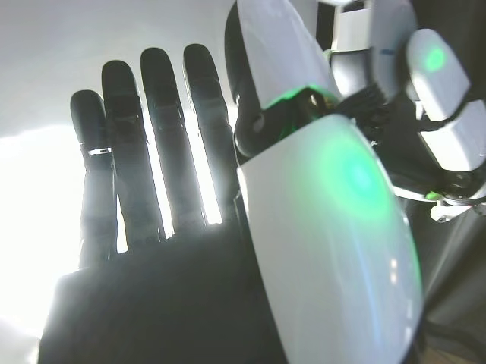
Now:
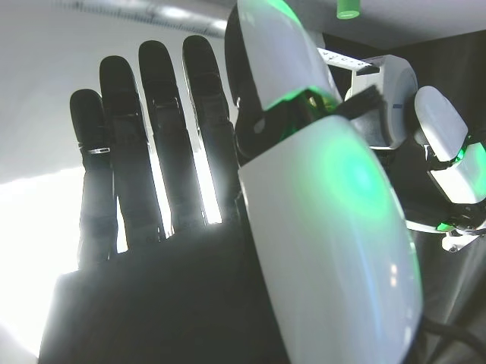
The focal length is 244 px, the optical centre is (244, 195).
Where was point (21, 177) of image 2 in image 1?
[1, 137]
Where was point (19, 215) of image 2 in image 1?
[2, 177]
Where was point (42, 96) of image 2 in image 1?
[17, 46]
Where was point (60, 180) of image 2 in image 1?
[43, 141]
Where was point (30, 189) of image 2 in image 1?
[12, 149]
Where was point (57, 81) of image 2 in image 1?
[32, 29]
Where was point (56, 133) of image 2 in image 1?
[35, 88]
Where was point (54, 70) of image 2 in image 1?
[28, 15]
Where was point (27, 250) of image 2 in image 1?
[14, 214]
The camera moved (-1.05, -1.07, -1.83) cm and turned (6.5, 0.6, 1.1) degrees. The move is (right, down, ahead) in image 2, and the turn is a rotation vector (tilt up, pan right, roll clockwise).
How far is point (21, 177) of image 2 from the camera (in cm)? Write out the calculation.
Match in image 1: (1, 137)
Lens distortion: too large to triangulate
Depth ≈ 28.5 cm
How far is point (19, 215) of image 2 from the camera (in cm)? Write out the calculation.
Match in image 1: (2, 177)
Lens distortion: too large to triangulate
Depth ≈ 29.4 cm
